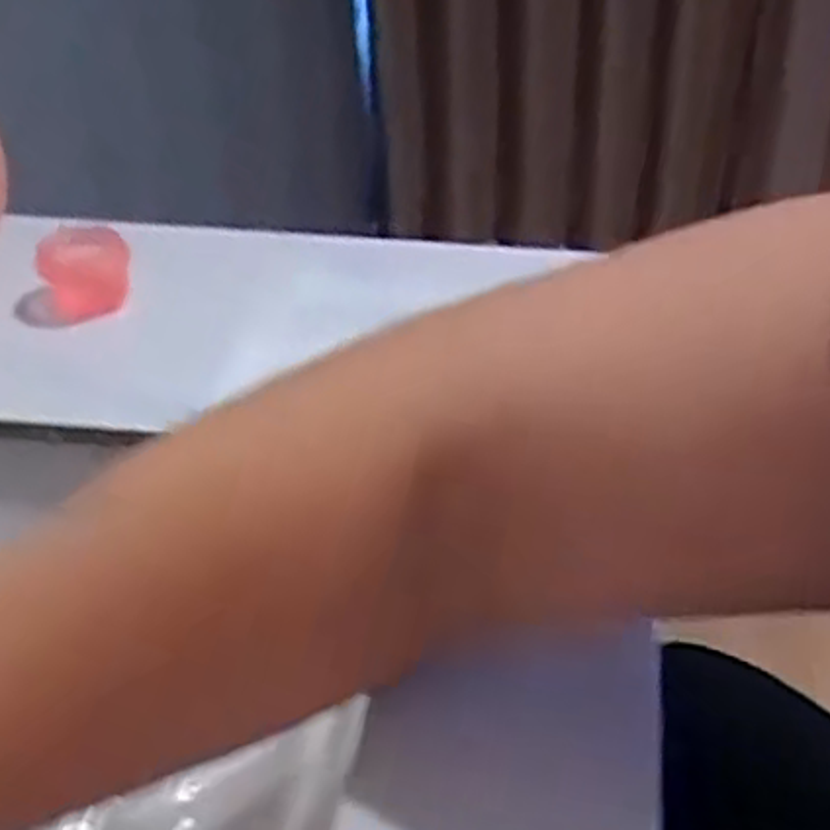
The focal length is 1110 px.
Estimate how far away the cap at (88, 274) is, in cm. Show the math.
Endpoints: (79, 225), (79, 322)
Real size ≈ 4.7 cm
Size in the image = 322 − 225 = 97 px
Depth = focal length × real size ÷ size in the image = 1110 × 4.7 ÷ 97 = 53.8 cm
